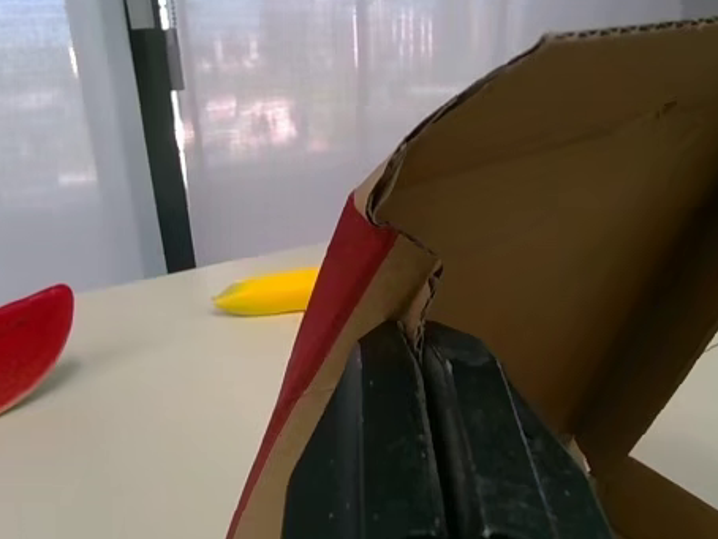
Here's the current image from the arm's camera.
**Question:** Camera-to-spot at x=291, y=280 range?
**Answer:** 524 mm, roughly.

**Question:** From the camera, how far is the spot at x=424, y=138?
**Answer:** It's roughly 88 mm from the lens.

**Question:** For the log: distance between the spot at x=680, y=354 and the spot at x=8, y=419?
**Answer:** Somewhere around 374 mm.

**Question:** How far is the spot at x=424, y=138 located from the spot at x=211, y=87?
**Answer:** Around 762 mm, point to point.

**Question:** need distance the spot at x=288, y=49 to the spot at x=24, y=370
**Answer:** The distance is about 574 mm.

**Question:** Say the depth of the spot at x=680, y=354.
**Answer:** Estimated at 241 mm.

